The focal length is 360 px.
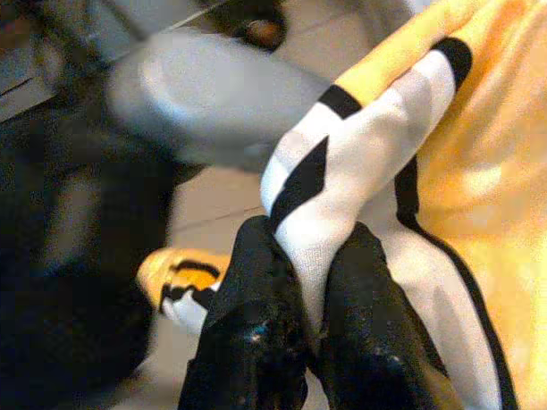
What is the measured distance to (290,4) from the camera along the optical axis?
3.203 ft

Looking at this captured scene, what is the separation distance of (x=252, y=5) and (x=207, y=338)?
1.002 m

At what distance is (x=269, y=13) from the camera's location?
0.916 meters

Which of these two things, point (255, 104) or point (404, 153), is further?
point (255, 104)

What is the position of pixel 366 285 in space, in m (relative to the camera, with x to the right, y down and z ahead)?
(0.017, 0.014, 0.064)

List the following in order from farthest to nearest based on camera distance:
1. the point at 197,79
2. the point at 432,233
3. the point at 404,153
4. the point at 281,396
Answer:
the point at 197,79
the point at 432,233
the point at 404,153
the point at 281,396

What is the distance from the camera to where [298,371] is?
0.218 feet

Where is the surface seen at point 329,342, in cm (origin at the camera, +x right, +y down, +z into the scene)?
(1.0, 2.4, 6.4)

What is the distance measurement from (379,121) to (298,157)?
1.9cm

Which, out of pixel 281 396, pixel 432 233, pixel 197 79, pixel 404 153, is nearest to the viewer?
pixel 281 396

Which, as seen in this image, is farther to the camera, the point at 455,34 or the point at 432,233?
the point at 432,233

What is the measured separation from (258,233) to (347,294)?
0.023 m

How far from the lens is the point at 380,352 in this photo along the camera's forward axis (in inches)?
2.21

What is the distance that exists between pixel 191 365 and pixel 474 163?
0.096 meters

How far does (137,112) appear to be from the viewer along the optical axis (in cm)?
22.8

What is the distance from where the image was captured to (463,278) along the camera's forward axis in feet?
0.343

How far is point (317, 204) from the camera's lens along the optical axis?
0.070 meters

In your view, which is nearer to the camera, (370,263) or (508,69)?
(370,263)

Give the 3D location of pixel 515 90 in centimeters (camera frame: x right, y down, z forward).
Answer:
(6.3, -3.0, 9.3)

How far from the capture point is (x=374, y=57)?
3.22 inches

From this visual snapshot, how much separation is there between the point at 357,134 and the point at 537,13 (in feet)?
0.195

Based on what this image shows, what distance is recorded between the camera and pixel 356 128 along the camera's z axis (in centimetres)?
7.2
